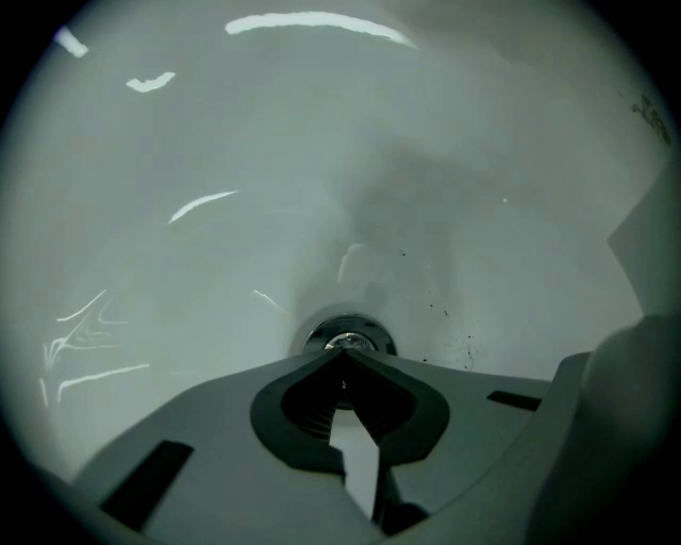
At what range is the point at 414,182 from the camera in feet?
0.67

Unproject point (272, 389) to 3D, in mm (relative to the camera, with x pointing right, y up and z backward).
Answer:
(-30, -51, -58)

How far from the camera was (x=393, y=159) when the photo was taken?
7.99 inches

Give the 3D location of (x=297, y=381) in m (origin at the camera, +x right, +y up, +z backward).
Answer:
(-0.020, -0.050, -0.064)

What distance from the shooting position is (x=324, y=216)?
0.20 meters

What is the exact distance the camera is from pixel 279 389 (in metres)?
0.06

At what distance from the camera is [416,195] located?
204 mm

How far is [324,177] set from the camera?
0.20 metres

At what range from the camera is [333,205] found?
0.20 metres

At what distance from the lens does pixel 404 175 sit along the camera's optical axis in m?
0.20

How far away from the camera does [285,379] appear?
0.07 meters

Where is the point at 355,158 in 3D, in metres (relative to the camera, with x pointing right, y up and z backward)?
(0.020, 0.165, -0.203)
